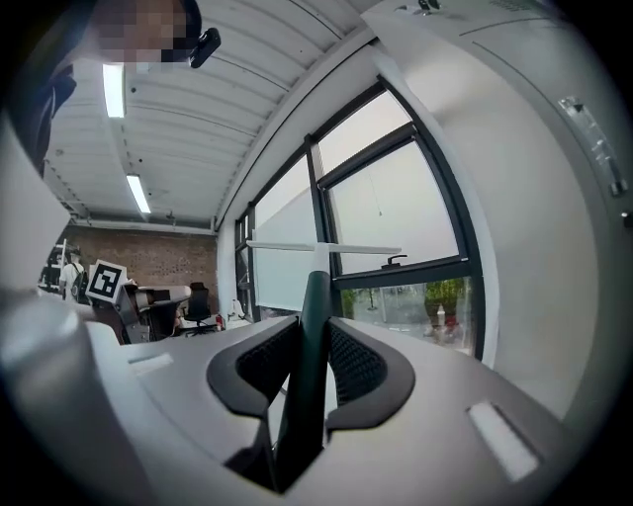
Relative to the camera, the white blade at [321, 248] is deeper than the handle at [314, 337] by 2.6 inches.
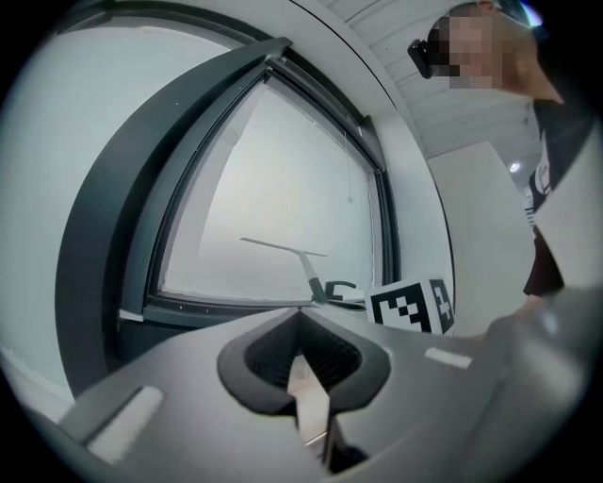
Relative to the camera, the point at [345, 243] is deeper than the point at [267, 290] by 8.9 inches.
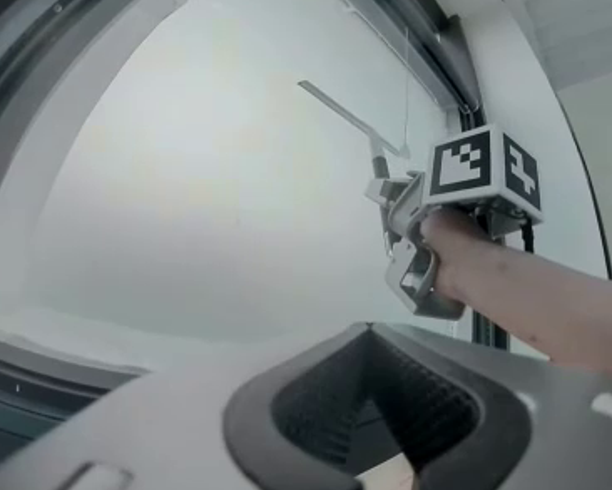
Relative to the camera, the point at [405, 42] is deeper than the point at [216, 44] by 9.1 inches.
